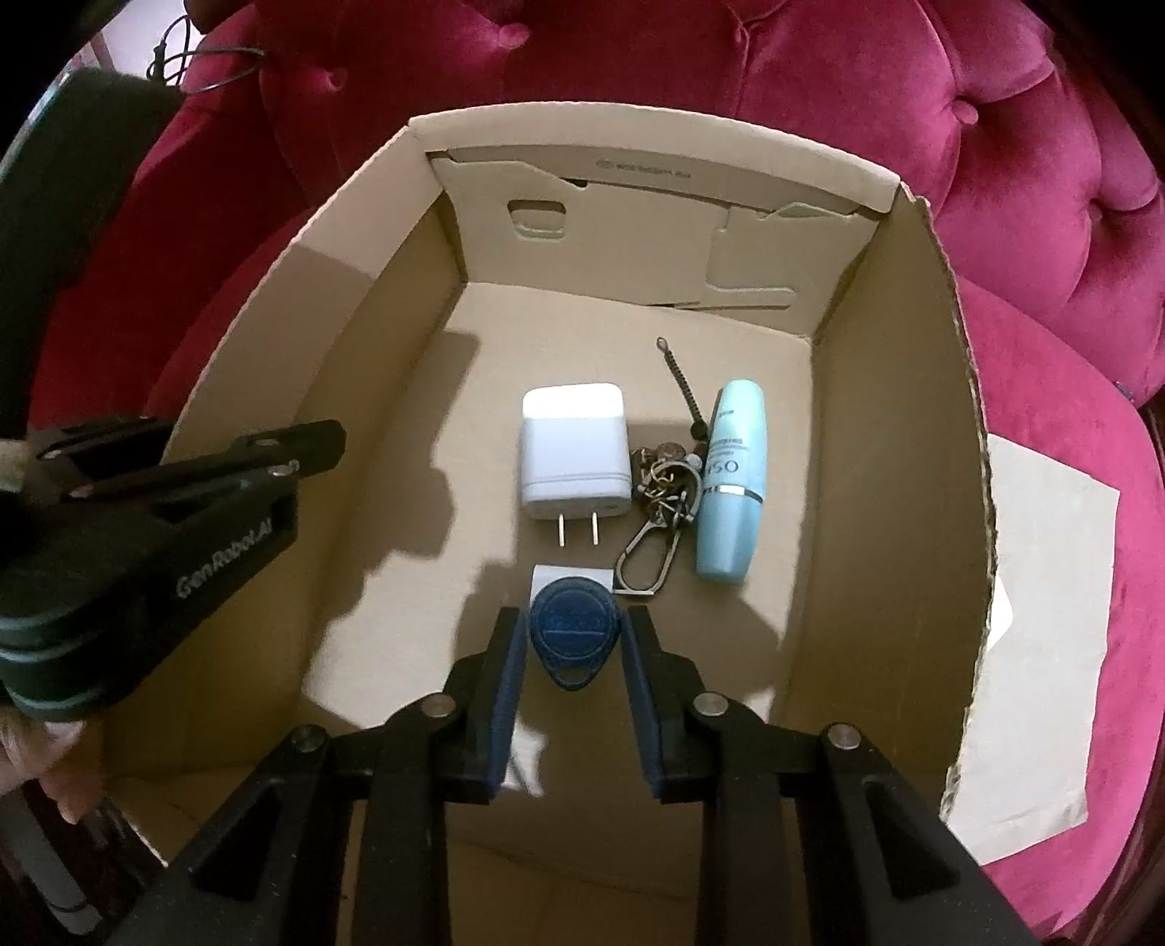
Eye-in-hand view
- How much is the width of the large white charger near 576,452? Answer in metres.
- 0.042 metres.
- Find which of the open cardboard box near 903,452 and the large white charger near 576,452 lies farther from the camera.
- The large white charger.
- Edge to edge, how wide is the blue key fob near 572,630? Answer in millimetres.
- 28 millimetres.
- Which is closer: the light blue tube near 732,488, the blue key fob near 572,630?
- The blue key fob.
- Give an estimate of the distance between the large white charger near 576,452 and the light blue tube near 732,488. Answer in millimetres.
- 63 millimetres.
